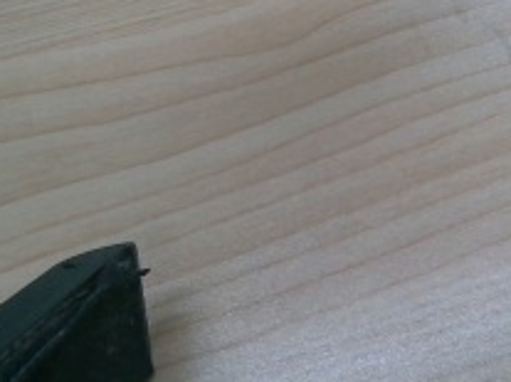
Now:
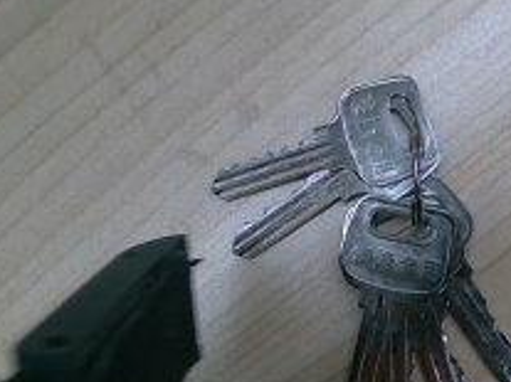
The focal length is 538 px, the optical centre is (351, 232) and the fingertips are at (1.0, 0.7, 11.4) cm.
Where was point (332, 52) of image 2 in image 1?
out of view
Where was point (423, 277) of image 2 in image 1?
out of view
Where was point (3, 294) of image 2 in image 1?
[346, 222]
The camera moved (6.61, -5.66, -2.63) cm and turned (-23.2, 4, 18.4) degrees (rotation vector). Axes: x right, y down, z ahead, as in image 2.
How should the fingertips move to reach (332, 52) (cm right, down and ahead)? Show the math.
In image 1: out of view, so can't triangulate
Depth by eye ≈ 12.5 cm
Right of the camera = (x − centre x) × depth / focal length = (332 − 351) × 12.5 / 538 = -0.4 cm
Down from the camera = (y − centre y) × depth / focal length = (52 − 232) × 12.5 / 538 = -4.2 cm
From the fingertips = (right, down, depth) − fingertips = (-0.4, -4.2, 12.5) − (1.0, 0.7, 11.4) = (-1.4, -4.9, 1.1) cm
Between the fingers? no
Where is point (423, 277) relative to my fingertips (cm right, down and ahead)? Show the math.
In image 1: out of view, so can't triangulate
Depth by eye ≈ 12.2 cm
Right of the camera = (x − centre x) × depth / focal length = (423 − 351) × 12.2 / 538 = 1.6 cm
Down from the camera = (y − centre y) × depth / focal length = (277 − 232) × 12.2 / 538 = 1.0 cm
From the fingertips = (right, down, depth) − fingertips = (1.6, 1.0, 12.2) − (1.0, 0.7, 11.4) = (0.6, 0.3, 0.8) cm
Between the fingers? maybe
